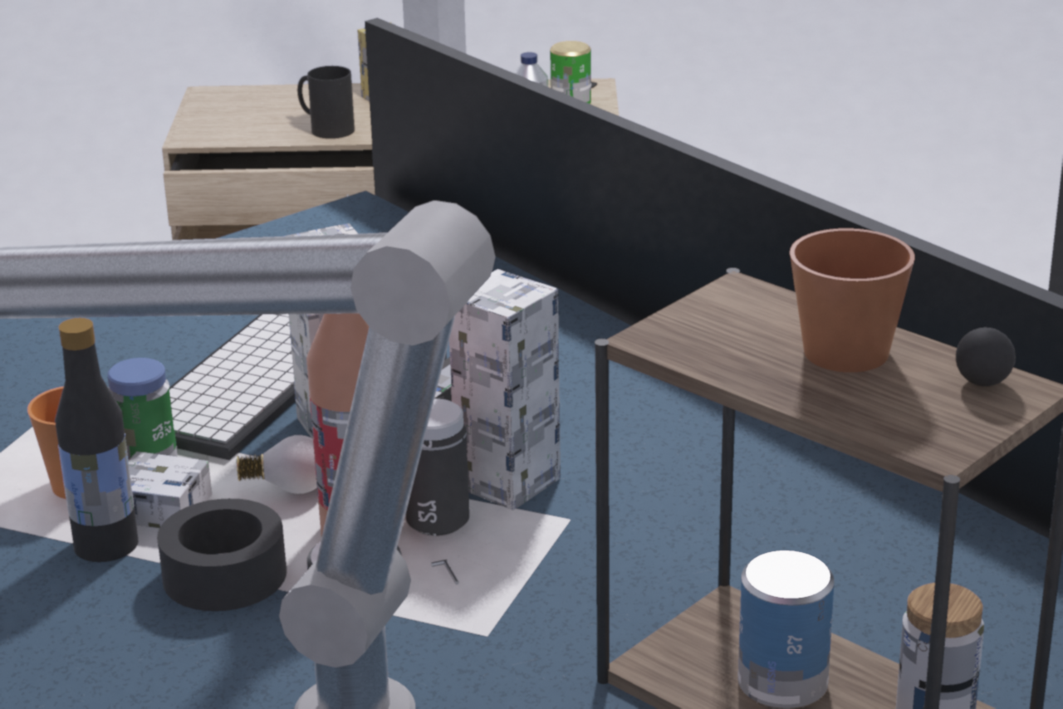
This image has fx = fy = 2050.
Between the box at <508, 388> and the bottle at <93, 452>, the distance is 0.38 metres.
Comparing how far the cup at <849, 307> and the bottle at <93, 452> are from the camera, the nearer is the cup.
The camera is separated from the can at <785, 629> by 1.62 metres.
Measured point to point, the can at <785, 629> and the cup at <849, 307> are 0.29 metres apart.
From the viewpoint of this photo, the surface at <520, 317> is 1.88 metres away.
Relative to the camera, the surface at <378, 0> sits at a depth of 6.10 metres.
